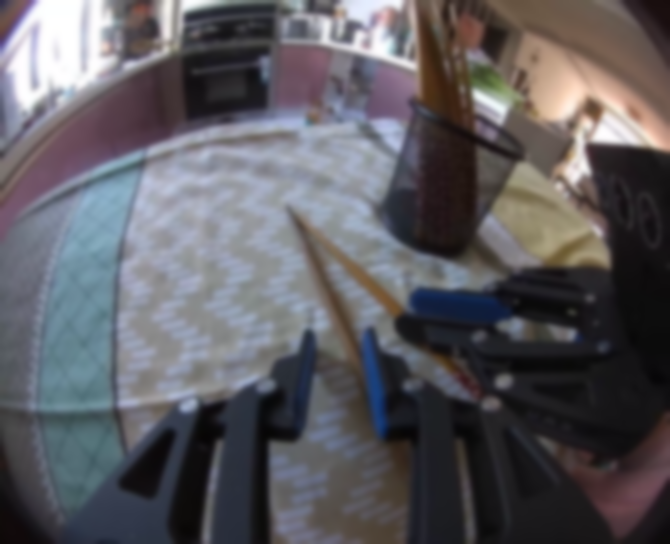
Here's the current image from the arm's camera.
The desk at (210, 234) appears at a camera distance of 161 millimeters.
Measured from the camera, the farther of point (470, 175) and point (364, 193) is point (364, 193).
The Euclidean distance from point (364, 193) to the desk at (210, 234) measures 130 millimeters.
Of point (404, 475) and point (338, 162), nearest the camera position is point (404, 475).
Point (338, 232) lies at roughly 181 millimeters from the camera.
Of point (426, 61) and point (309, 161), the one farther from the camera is point (309, 161).
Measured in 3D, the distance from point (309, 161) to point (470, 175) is 158 millimeters.
